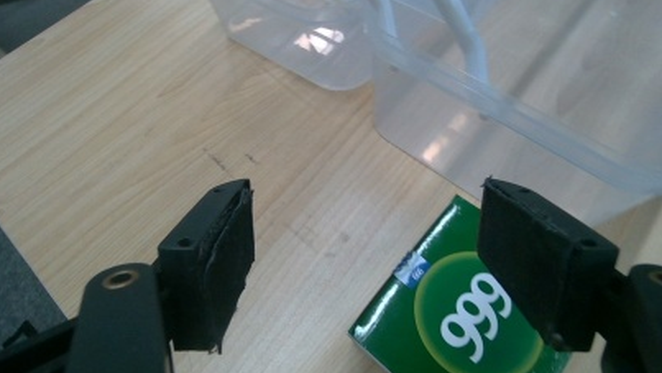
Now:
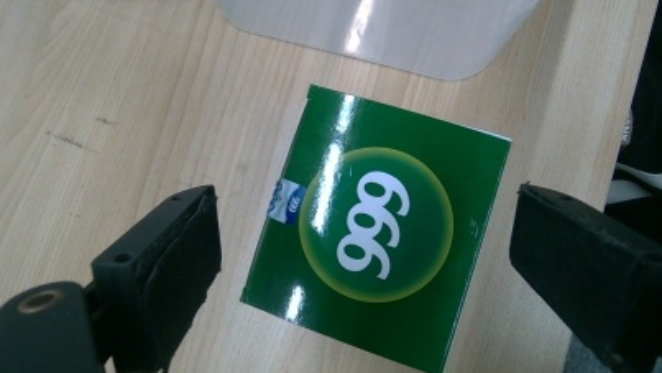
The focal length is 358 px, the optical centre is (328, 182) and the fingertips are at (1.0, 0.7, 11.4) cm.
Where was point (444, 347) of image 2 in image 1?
out of view
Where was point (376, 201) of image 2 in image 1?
[485, 297]
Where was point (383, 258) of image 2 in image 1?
[478, 345]
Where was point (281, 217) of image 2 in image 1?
[404, 279]
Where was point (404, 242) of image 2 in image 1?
[499, 338]
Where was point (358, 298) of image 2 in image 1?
[450, 370]
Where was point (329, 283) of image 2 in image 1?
[428, 347]
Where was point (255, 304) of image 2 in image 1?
[357, 339]
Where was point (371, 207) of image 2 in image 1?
[479, 299]
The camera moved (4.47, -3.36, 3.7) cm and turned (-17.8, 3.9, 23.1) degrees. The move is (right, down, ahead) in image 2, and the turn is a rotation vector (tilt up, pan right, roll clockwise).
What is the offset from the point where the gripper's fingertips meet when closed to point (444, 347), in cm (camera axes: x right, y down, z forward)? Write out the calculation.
Match in image 1: out of view, so can't triangulate
Depth ≈ 12.2 cm
Right of the camera = (x - centre x) × depth / focal length = (444 - 328) × 12.2 / 358 = 4.0 cm
Down from the camera = (y - centre y) × depth / focal length = (347 - 182) × 12.2 / 358 = 5.6 cm
Offset = (right, down, depth) - fingertips = (4.0, 5.6, 12.2) - (1.0, 0.7, 11.4) = (3.0, 4.9, 0.8) cm
Would the fingertips close on that exact spot? no
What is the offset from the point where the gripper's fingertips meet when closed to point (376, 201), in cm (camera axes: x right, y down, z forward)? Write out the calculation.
Match in image 1: (485, 297)
Lens distortion: small
Corrected for the turn = (485, 297) rotated by (17.8, -3.9, -23.1) degrees = (463, 122)
Shift in x = 463 - 376 = 87 px
Pixels from centre = 463 - 328 = 135 px
Depth = (focal length × move right - pixels from centre × move ahead) / shift = (358 × 4.47 - 135 × 3.7) / 87 = (1600.26 - 499.5) / 87 = 1100.76 / 87 = 12.7 cm
Right of the camera = (x - centre x) × depth / focal length = (376 - 328) × 12.7 / 358 = 1.7 cm
Down from the camera = (y - centre y) × depth / focal length = (201 - 182) × 12.7 / 358 = 0.7 cm
Offset = (right, down, depth) - fingertips = (1.7, 0.7, 12.7) - (1.0, 0.7, 11.4) = (0.7, 0.0, 1.3) cm
Would the fingertips close on that exact spot? maybe
